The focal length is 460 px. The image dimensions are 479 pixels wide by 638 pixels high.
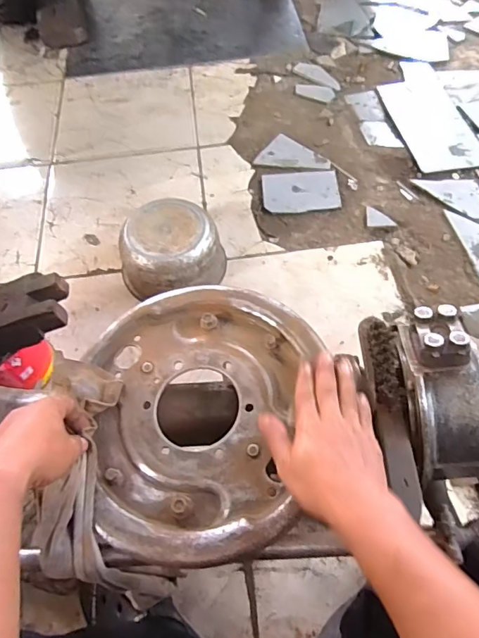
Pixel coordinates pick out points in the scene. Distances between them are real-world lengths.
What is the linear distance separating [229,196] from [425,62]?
0.811 m

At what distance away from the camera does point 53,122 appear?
1.346 m

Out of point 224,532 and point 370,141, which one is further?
point 370,141

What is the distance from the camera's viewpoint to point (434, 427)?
0.477 meters

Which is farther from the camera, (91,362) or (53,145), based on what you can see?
(53,145)

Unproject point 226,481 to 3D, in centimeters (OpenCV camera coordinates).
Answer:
(-1.3, 16.1, 46.0)

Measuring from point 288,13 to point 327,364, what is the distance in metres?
1.537

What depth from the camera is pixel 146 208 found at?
100.1cm

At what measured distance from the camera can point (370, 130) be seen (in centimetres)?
128.1

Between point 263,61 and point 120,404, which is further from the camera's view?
point 263,61

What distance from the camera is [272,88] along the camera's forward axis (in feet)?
4.580

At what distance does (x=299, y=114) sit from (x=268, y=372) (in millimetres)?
1059

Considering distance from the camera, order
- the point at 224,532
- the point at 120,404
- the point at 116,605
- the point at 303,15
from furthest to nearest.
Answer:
the point at 303,15 → the point at 116,605 → the point at 120,404 → the point at 224,532

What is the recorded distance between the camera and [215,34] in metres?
1.543

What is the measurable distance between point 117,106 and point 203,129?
0.286m

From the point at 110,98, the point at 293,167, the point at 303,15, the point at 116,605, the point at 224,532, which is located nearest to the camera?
the point at 224,532

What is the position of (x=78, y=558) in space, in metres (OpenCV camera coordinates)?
(-0.151, 0.225, 0.435)

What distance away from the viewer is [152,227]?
0.962 meters

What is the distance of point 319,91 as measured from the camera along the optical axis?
138.5 centimetres

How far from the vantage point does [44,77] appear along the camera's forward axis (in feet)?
4.779

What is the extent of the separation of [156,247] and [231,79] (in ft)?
2.515

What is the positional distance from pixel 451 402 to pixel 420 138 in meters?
0.992

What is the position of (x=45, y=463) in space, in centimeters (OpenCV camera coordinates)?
(-15.8, 11.7, 37.6)
